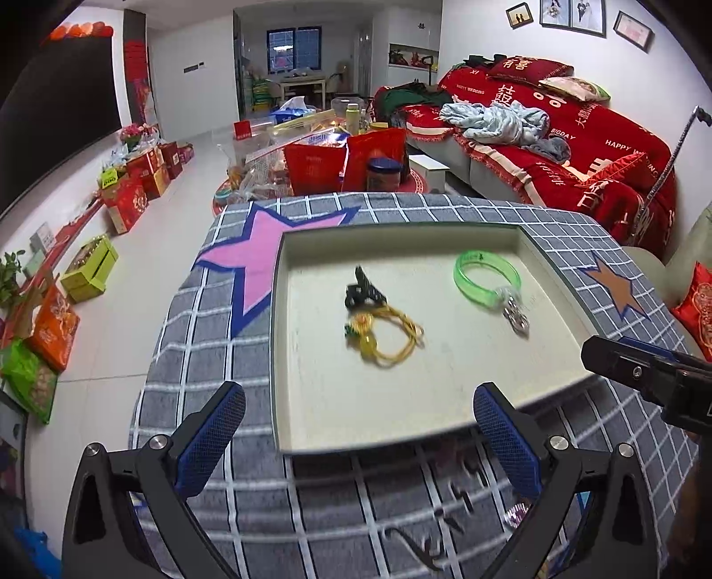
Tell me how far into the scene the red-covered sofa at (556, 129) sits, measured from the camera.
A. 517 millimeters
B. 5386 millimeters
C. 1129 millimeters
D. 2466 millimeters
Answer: C.
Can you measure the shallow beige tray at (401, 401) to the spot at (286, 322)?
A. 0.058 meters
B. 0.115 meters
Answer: B.
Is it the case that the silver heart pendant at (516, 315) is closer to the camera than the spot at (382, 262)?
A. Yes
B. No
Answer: A.
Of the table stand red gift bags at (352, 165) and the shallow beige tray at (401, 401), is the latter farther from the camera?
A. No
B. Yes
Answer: A.
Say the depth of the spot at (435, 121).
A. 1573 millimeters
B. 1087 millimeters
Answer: A.
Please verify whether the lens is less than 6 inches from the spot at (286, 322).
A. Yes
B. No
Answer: B.
